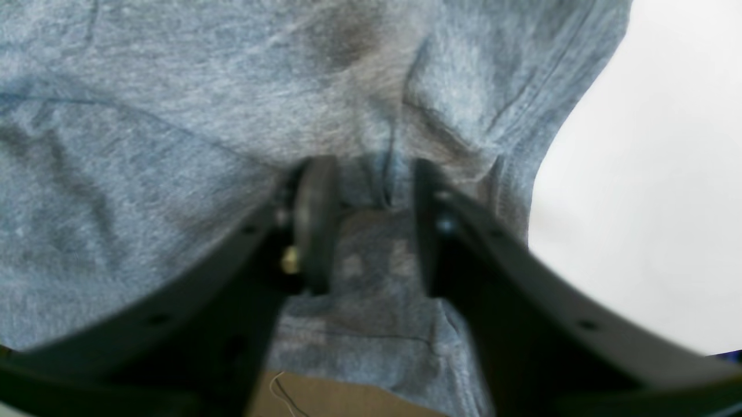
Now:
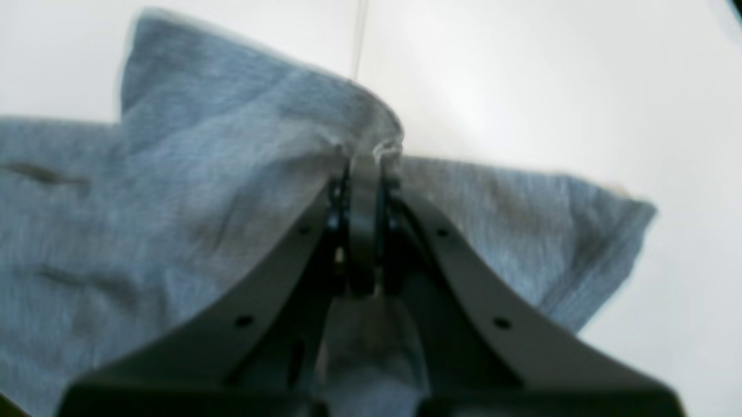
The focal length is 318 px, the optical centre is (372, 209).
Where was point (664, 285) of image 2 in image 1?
[659, 49]
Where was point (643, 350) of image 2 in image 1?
[637, 138]
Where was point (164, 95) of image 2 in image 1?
out of view
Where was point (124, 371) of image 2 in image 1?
on the gripper
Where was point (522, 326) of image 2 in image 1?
on the gripper
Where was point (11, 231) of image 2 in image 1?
out of view
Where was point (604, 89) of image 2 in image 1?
out of view
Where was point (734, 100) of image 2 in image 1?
out of view
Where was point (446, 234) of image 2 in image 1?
on the gripper
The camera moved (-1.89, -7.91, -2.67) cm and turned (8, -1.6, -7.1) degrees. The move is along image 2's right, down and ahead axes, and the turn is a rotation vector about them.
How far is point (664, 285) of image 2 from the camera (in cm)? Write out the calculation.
Match in image 1: (659, 49)
Lens distortion: small
With the camera's turn undone = (659, 49) rotated by (-8, 1.6, 7.1) degrees = (675, 133)
Shift in y = 133 − 285 = -152 px
Pixels from centre = 133 − 209 = -76 px
Depth = (focal length × move down − pixels from centre × move ahead) ÷ shift = (318 × (-7.91) − (-76) × (-2.67)) ÷ (-152) = (-2515.38 − 202.92) ÷ (-152) = -2718.3 ÷ (-152) = 17.9 cm
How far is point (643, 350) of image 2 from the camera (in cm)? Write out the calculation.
Match in image 1: (637, 138)
Lens distortion: small
With the camera's turn undone = (637, 138) rotated by (-8, 1.6, 7.1) degrees = (653, 216)
Shift in y = 216 − 350 = -134 px
Pixels from centre = 216 − 209 = 7 px
Depth = (focal length × move down − pixels from centre × move ahead) ÷ shift = (318 × (-7.91) − 7 × (-2.67)) ÷ (-134) = (-2515.38 − (-18.69)) ÷ (-134) = -2496.69 ÷ (-134) = 18.6 cm
